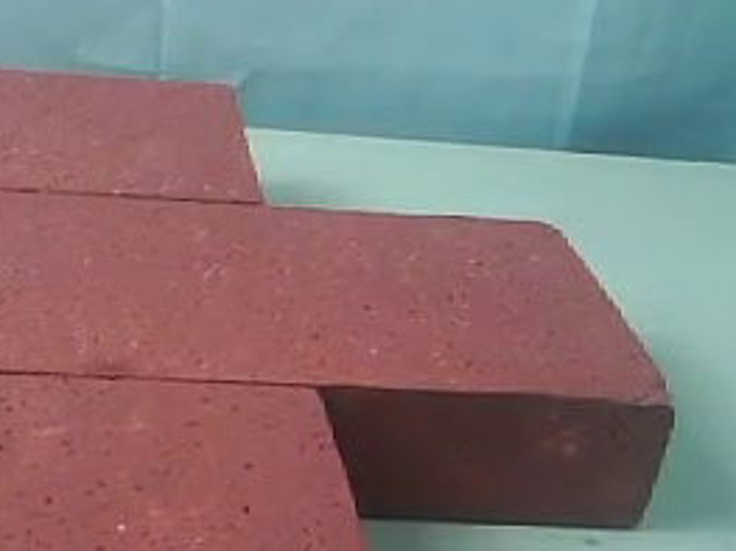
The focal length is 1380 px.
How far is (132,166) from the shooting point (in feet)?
1.684

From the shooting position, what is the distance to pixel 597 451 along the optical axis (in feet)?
1.429

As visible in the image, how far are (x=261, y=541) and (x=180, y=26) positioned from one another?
0.424 m

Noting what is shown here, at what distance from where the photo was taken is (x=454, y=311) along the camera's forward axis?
17.98 inches

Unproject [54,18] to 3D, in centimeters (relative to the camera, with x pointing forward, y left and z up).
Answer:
(69.6, 15.9, 13.1)

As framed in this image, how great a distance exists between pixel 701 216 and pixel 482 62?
14.1 centimetres

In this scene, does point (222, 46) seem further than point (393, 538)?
Yes

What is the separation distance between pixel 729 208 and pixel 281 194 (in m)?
0.217

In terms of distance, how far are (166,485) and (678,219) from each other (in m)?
0.385

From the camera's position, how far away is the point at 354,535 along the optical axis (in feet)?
1.138

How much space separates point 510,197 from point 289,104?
0.140m

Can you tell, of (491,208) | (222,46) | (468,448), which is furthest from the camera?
(222,46)

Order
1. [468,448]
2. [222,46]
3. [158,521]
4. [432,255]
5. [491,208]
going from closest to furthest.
1. [158,521]
2. [468,448]
3. [432,255]
4. [491,208]
5. [222,46]

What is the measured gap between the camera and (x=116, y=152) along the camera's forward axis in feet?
1.716

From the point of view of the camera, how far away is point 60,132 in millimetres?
530

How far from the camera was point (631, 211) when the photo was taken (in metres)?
0.674

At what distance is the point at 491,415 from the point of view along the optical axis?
42.1cm

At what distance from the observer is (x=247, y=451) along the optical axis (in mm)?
369

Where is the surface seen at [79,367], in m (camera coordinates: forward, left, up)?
(0.390, 0.082, -0.026)

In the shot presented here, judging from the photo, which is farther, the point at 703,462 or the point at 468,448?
the point at 703,462

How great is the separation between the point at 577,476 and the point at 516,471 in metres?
0.020

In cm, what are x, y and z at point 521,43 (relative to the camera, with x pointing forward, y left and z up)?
(74.1, -7.7, 11.9)

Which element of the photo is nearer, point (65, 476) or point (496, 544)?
point (65, 476)
